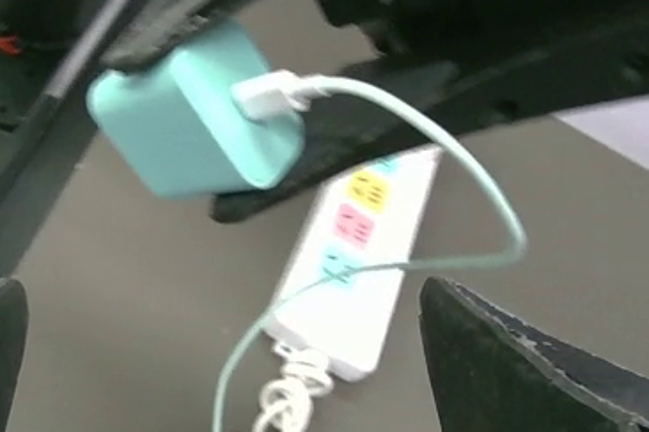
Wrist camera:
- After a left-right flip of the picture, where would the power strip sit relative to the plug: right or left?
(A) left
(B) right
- A
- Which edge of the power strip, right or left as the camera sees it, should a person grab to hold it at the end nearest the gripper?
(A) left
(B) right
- A
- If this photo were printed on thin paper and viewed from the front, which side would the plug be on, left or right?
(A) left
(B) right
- A
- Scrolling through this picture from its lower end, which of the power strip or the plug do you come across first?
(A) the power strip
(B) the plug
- A
